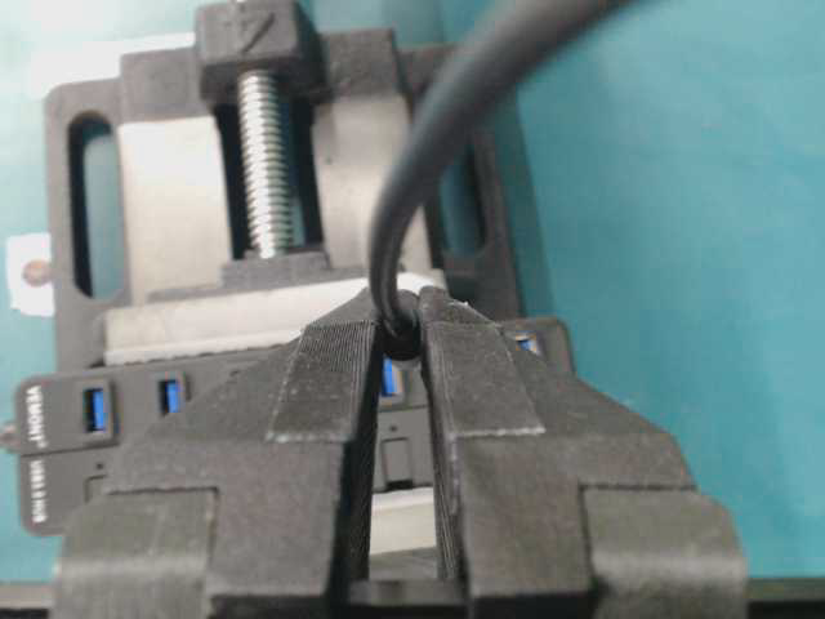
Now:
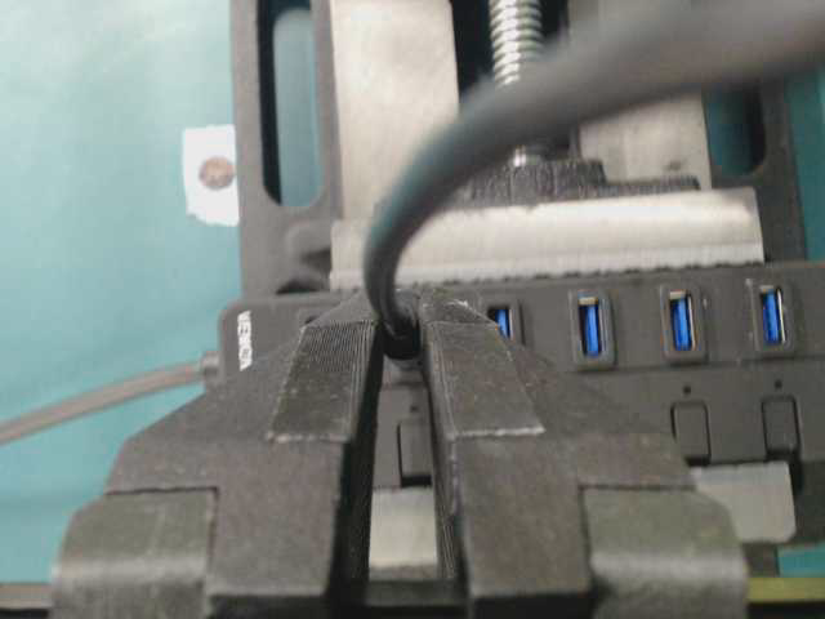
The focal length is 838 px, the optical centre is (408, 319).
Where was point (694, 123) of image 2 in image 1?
[415, 218]
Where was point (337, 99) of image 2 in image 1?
[126, 210]
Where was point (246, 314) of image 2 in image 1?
[37, 387]
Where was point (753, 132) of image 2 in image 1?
[480, 221]
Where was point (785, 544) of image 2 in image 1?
hidden
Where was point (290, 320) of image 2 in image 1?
[73, 390]
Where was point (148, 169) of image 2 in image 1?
out of view
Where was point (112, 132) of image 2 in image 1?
out of view
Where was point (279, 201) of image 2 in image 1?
[89, 295]
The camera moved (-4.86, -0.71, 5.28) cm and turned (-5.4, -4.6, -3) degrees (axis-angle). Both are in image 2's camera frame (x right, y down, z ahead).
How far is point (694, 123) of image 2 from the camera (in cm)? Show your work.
In image 1: (415, 218)
Lens distortion: small
Without the rotation = (415, 218) rotated by (5.4, 4.6, 3) degrees = (491, 138)
Disparity in x = 491 − 694 = -203 px
Pixels from centre = 491 − 408 = 83 px
Depth = (focal length × move right − pixels from centre × move ahead) ÷ disparity = (838 × (-4.86) − 83 × 5.28) ÷ (-203) = (-4072.68 − 438.24) ÷ (-203) = -4510.92 ÷ (-203) = 22.2 cm
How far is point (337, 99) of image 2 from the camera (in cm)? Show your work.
In image 1: (126, 210)
Lens distortion: small
Without the rotation = (126, 210) rotated by (5.4, 4.6, 3) degrees = (203, 119)
Disparity in x = 203 − 337 = -134 px
Pixels from centre = 203 − 408 = -205 px
Depth = (focal length × move right − pixels from centre × move ahead) ÷ disparity = (838 × (-4.86) − (-205) × 5.28) ÷ (-134) = (-4072.68 − (-1082.4)) ÷ (-134) = -2990.28 ÷ (-134) = 22.3 cm
